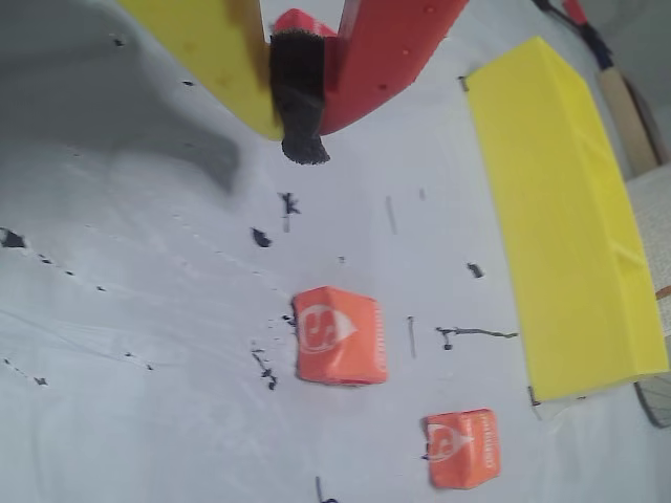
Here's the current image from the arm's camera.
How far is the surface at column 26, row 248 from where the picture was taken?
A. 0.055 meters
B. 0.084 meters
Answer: B
